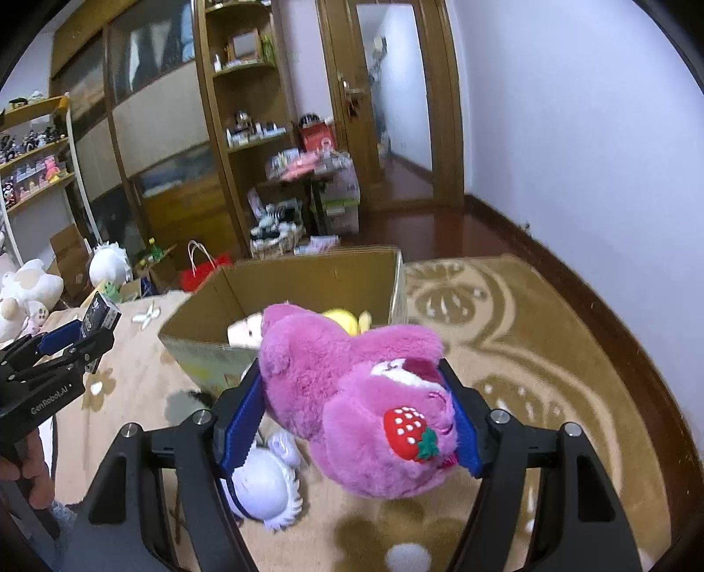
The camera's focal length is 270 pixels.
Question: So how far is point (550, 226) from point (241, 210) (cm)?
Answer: 160.3 cm

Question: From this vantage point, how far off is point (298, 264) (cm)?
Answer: 31.8 cm

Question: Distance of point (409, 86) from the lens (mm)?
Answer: 1525 mm

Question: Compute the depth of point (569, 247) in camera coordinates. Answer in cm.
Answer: 94.5 cm

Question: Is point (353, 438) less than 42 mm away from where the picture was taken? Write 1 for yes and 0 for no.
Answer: 0

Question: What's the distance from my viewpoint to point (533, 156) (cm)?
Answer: 103.8 cm

